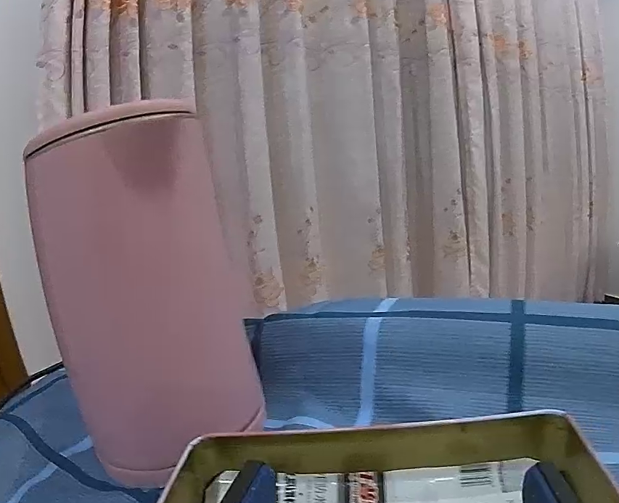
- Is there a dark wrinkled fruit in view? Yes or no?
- no
- How far off is the spot at pixel <376, 113> from whoever took this picture, in inches?
- 46.8 inches
- At which pixel can you see a pink tin, and how far away, in inches?
- <588, 455>, 6.0 inches
- How far away does the tall pink cylinder near <138, 288> sit from the point where this was shot, in inches?
- 9.3 inches
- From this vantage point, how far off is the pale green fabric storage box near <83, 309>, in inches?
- I can't see the pale green fabric storage box here.
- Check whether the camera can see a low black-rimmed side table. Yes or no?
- no
